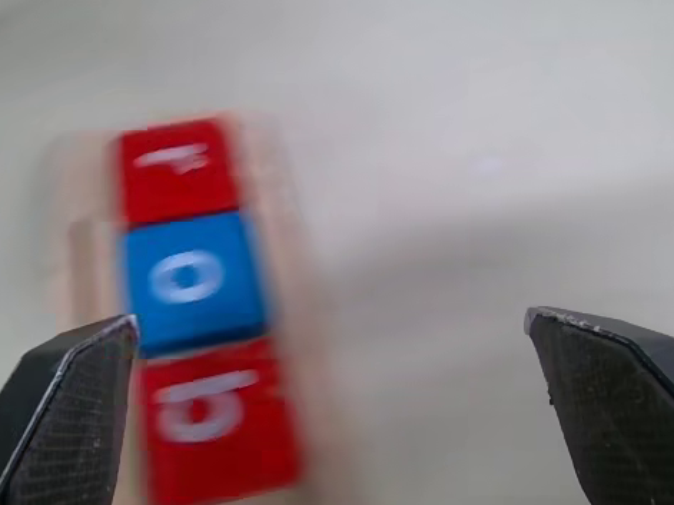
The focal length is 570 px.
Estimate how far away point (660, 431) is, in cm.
6.7
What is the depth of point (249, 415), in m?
0.118
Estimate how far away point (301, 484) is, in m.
0.115
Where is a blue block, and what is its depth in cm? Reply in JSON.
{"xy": [193, 291], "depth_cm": 13.2}
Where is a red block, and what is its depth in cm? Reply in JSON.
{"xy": [219, 425], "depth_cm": 11.7}
